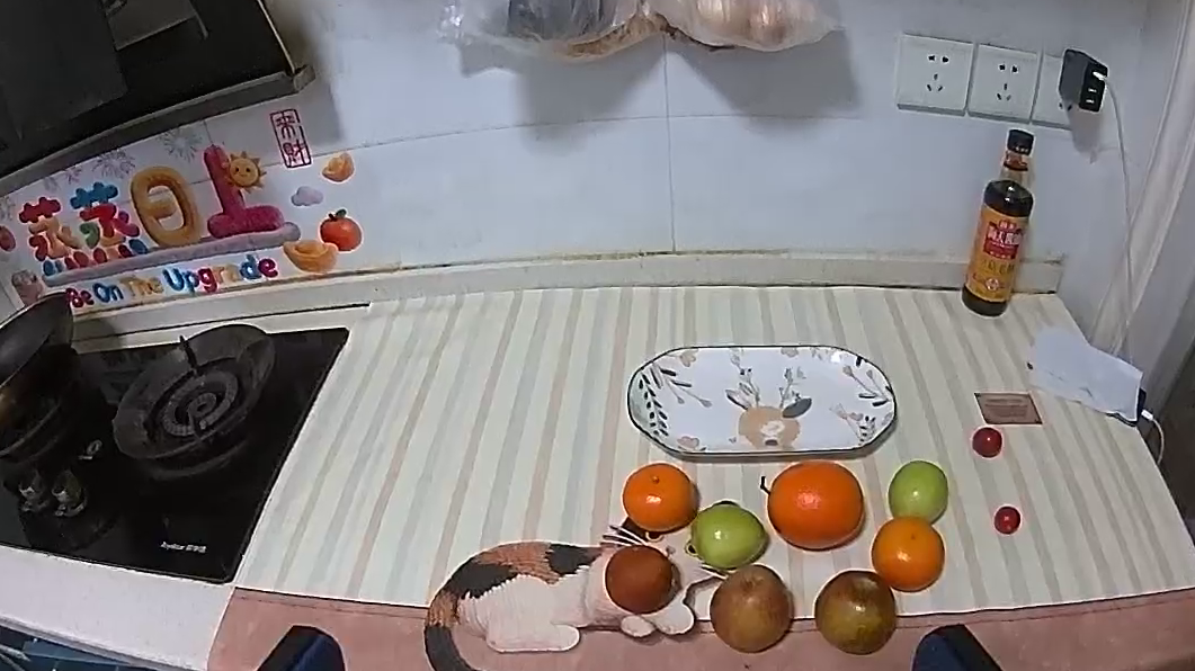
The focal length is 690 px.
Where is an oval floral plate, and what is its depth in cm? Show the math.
Pixel: (712, 397)
Endpoints: (627, 400), (893, 400)
Span in the image = 893 - 627 = 266 px
Physical span ≈ 27.7 cm
Distance from the camera = focal length × physical span / span in the image = 690 × 27.7 / 266 = 71.9 cm
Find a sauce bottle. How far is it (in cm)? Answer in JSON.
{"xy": [1006, 209], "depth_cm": 69.6}
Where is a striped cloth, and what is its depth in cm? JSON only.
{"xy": [467, 422], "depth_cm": 73.6}
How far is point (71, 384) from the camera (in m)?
0.800
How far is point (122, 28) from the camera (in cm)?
52.4
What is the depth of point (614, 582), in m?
0.542
